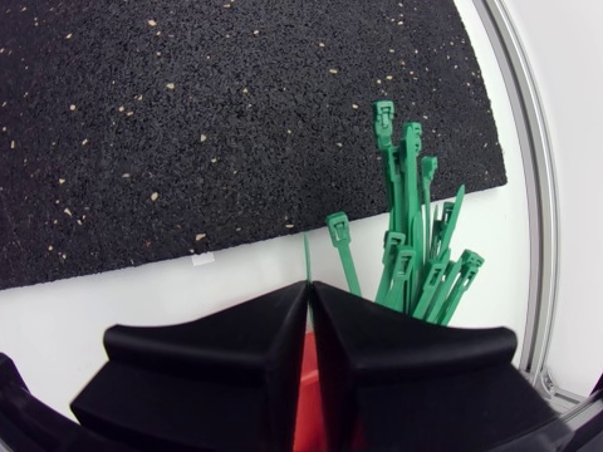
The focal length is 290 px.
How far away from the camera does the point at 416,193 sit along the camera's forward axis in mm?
117

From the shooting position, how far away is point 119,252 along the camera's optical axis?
151mm

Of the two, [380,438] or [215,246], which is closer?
[380,438]

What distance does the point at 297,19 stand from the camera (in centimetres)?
17.7

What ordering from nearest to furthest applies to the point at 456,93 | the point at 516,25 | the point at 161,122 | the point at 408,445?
1. the point at 408,445
2. the point at 161,122
3. the point at 456,93
4. the point at 516,25

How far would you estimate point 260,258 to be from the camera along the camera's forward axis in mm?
190

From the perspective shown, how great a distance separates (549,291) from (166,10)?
0.537 meters

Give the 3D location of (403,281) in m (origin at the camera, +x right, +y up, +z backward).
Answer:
(0.046, -0.026, -0.123)

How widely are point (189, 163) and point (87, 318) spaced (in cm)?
13.4

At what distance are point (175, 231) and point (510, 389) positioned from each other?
172 millimetres

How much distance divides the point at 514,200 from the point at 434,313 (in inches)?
10.37

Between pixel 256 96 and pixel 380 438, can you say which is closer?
pixel 380 438

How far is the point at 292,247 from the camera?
0.645 ft

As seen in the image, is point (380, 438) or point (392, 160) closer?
point (380, 438)

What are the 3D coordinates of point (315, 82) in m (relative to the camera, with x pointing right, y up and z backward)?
(0.010, 0.102, -0.185)

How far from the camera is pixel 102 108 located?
0.461 ft

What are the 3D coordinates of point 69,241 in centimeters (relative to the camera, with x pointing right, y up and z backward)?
(-14.9, -1.2, -13.9)

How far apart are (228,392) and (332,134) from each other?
179mm

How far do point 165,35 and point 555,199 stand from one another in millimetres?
471

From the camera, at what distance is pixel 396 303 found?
0.127m

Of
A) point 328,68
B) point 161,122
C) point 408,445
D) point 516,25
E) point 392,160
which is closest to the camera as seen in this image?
point 408,445

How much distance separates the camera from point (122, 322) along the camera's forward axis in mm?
162

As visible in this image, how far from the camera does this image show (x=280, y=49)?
17.5 cm
